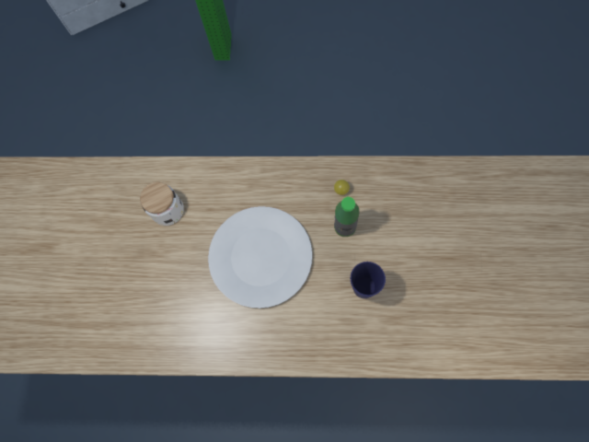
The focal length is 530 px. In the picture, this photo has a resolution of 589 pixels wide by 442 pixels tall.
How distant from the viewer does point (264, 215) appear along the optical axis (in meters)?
1.317

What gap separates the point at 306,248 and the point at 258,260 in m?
0.123

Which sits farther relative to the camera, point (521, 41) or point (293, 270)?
point (521, 41)

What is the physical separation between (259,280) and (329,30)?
5.181 feet

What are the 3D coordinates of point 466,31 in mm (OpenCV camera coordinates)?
(791, -872, 2409)

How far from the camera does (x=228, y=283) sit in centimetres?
127.1

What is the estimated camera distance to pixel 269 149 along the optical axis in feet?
7.469

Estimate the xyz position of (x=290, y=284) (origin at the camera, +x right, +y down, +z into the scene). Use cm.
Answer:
(-1.0, 15.4, 126.1)

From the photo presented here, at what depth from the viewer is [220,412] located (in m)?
1.957

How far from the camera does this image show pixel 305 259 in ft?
4.189

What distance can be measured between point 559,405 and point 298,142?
1.441 meters

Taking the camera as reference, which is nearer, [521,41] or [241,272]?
[241,272]

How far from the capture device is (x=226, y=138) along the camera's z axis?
7.557ft

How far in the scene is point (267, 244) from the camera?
130.3 centimetres

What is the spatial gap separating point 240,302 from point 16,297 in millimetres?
555

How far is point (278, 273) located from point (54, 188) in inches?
24.90

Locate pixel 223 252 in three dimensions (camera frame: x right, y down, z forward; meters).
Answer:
(-0.176, 0.078, 1.296)

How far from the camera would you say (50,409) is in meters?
1.994

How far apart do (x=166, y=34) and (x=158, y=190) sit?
1495 mm

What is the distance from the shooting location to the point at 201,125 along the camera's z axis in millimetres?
2329
